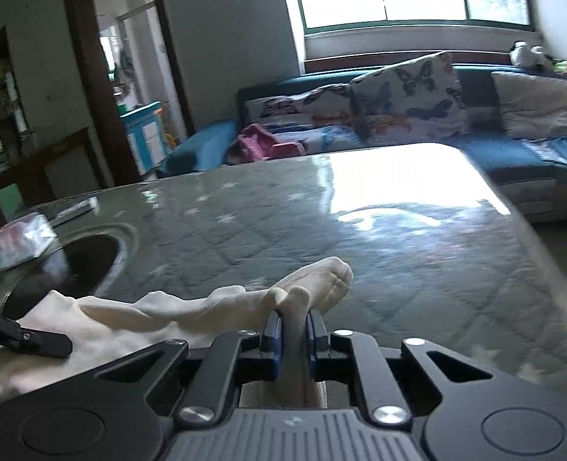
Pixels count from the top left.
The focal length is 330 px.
1. Looking at this photo, what's the depth of the blue sofa at <537, 153>?
A. 122.2 centimetres
B. 58.3 centimetres
C. 256.2 centimetres
A
2. From this vantage point, how far off is the remote at <76, 208>?
A. 30.9 centimetres
B. 62.2 centimetres
B
3. What's the 3D distance the remote at <76, 208> to the blue sofa at <537, 153>?
A. 181.8 centimetres
B. 398.4 centimetres
C. 873.3 centimetres
A
4. Find the distance between the tissue pack at <20, 235> and the camera.
A. 45.6 centimetres
B. 74.5 centimetres
A
5. Next, the distance between the tissue pack at <20, 235> and the surface at <66, 125>.
A. 148.7 centimetres
B. 355.4 centimetres
C. 229.8 centimetres
D. 549.5 centimetres
C
6. Identify whichever of the surface at <131, 211> and the surface at <66, 125> lies farther from the camera.
A. the surface at <131, 211>
B. the surface at <66, 125>
B
7. Who's farther from the camera here, the surface at <133, 63> or the surface at <241, 261>?
A. the surface at <241, 261>
B. the surface at <133, 63>
B
